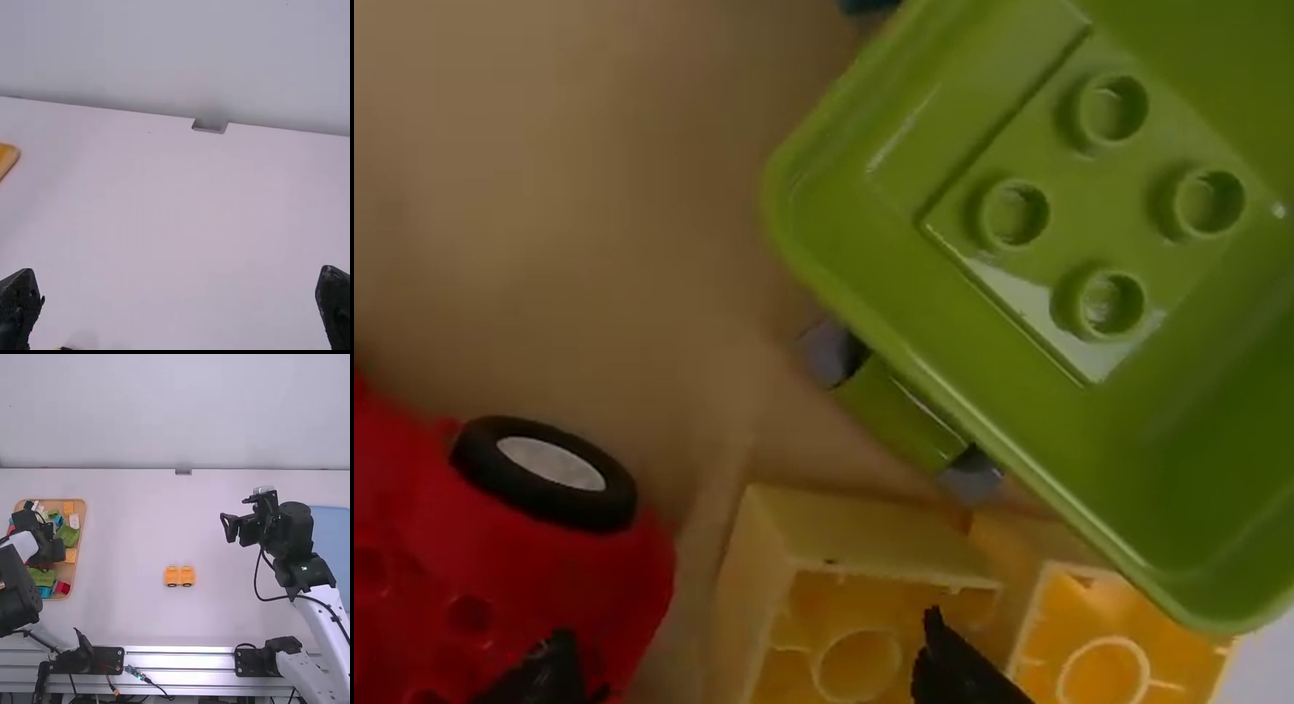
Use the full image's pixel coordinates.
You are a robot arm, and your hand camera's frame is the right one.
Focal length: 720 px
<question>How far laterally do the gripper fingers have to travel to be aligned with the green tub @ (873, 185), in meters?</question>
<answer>From here, 0.016 m to the right.</answer>
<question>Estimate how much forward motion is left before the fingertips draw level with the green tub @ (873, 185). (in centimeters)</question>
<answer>2.1 cm or so.</answer>
